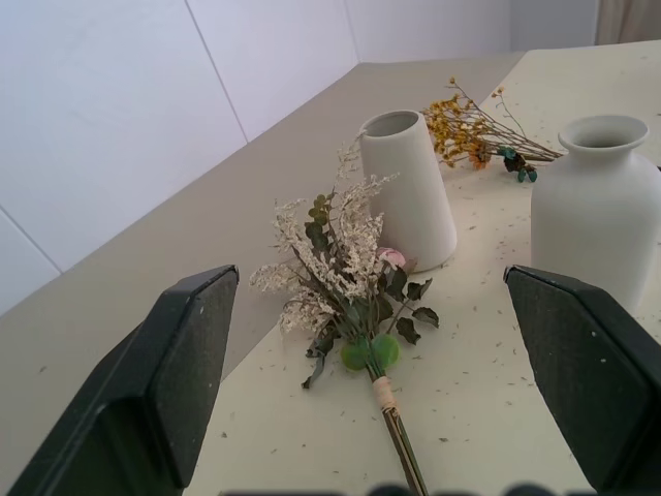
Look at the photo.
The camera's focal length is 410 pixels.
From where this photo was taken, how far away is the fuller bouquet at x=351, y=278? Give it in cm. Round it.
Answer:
34cm or so.
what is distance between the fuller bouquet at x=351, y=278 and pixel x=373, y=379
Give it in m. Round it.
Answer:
Close to 0.08m.
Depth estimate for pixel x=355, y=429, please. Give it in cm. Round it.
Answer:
Around 30cm.
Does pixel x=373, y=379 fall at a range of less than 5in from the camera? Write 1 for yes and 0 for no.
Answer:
0
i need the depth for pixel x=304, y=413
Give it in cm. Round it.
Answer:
About 32cm.
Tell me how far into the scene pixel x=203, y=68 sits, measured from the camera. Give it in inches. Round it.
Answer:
Pixel x=203, y=68 sits about 28in away.
